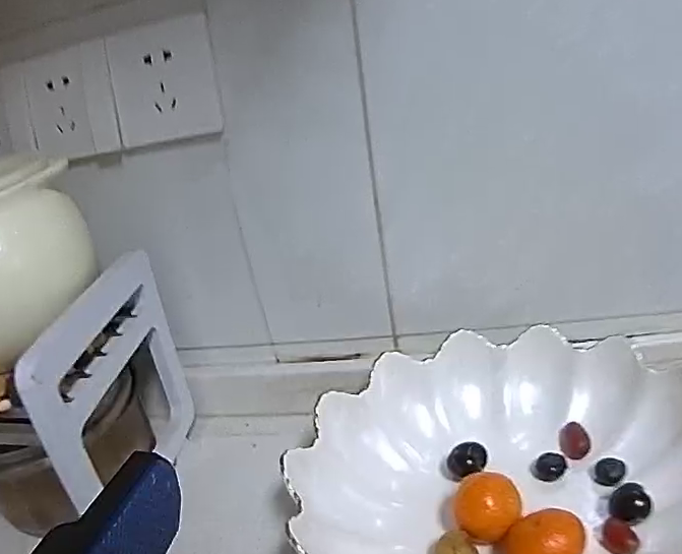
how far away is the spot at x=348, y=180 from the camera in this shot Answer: around 46.0 centimetres
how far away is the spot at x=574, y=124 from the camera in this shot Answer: around 41.5 centimetres
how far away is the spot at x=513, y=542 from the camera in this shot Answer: around 31.9 centimetres
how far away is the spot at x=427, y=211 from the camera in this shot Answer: around 46.1 centimetres
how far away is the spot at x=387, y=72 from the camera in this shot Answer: around 42.1 centimetres
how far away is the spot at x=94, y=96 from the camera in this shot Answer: around 45.2 centimetres
